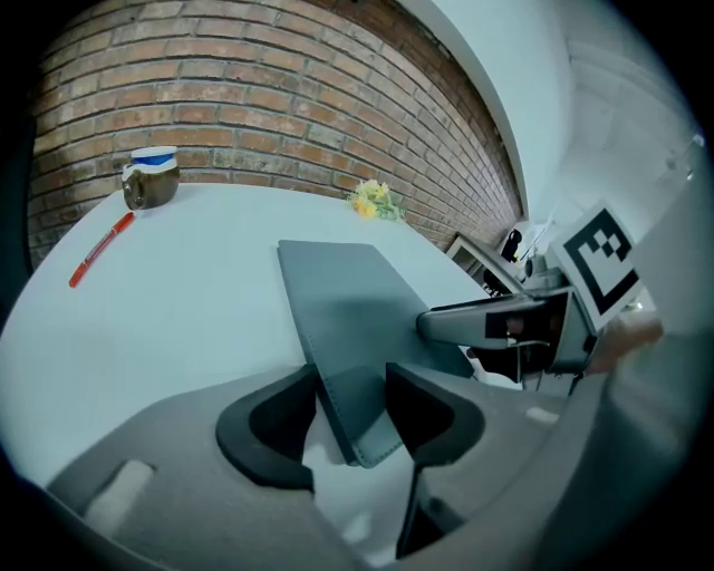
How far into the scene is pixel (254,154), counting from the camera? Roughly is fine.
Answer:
It's about 359 millimeters away.
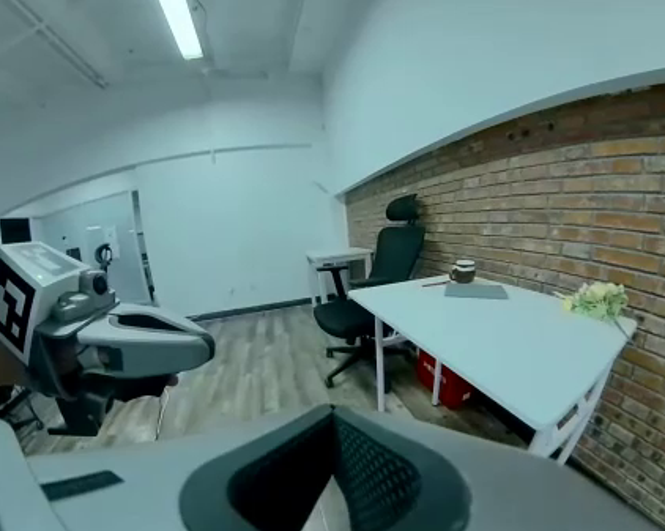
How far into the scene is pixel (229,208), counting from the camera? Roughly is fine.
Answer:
It's about 2882 millimeters away.
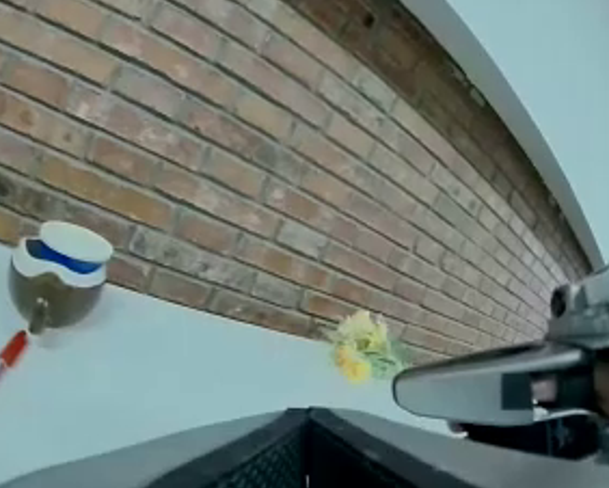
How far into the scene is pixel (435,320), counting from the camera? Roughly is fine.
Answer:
It's about 941 millimeters away.
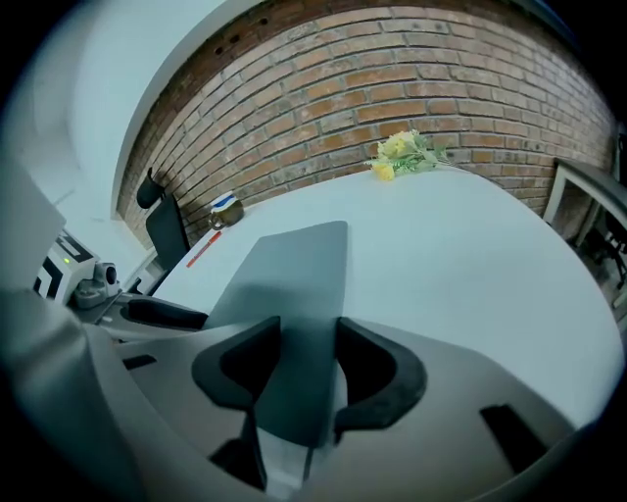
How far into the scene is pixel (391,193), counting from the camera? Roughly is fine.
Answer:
It's about 238 millimeters away.
